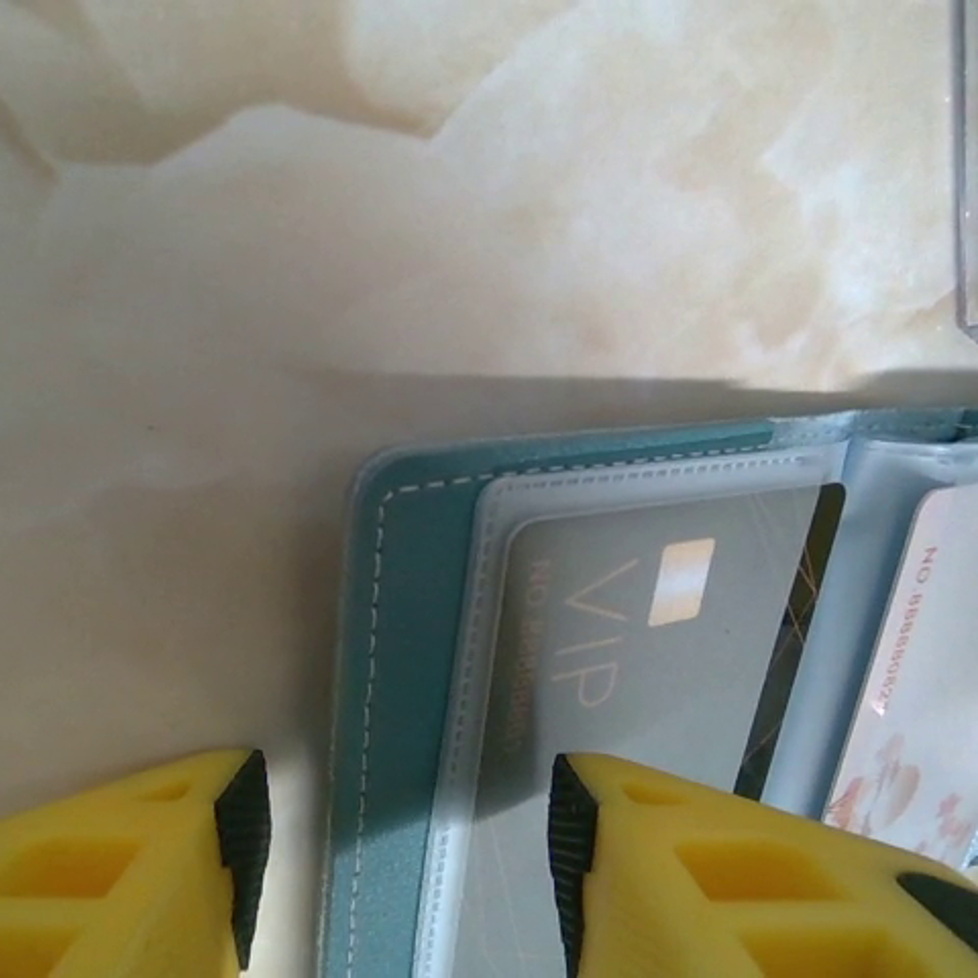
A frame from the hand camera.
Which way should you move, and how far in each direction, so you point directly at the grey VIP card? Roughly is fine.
Right by 28 millimeters / up by 16 millimeters.
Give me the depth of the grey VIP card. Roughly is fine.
96 millimeters.
